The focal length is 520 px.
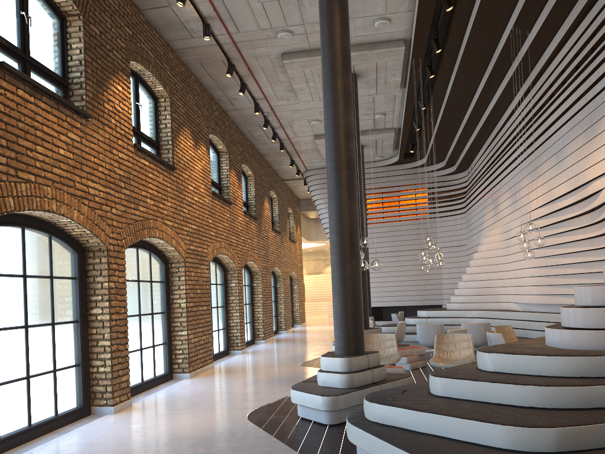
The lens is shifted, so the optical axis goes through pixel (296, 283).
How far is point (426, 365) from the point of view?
9.95 metres

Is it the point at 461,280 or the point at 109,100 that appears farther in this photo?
the point at 461,280

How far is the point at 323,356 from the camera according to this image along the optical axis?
20.8ft

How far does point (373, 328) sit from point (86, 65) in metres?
6.97

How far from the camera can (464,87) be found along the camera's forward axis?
11.2 meters

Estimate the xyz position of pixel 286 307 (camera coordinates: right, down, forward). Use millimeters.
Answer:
(-401, 932, 20491)

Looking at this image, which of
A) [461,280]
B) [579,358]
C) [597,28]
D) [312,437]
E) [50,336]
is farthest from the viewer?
[461,280]

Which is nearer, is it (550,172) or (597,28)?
(597,28)

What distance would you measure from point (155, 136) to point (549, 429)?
26.8 feet

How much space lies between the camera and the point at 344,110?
637cm

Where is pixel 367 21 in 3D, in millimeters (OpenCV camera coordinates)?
(1236, -4532, 9022)

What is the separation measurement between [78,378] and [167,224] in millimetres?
3261

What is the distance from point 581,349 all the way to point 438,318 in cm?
886

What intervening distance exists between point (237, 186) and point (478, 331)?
7.22m

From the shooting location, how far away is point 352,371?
20.2ft

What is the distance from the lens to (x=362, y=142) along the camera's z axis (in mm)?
15793

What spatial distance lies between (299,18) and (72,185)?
5.01m

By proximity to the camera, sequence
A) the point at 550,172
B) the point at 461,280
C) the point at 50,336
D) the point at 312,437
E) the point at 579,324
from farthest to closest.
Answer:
the point at 461,280 → the point at 550,172 → the point at 50,336 → the point at 312,437 → the point at 579,324

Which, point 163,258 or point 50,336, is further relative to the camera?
point 163,258

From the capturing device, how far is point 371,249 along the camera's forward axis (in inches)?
752

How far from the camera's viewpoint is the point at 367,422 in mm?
4388

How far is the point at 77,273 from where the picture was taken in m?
6.84

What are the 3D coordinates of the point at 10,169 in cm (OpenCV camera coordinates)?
(-283, -113, 517)
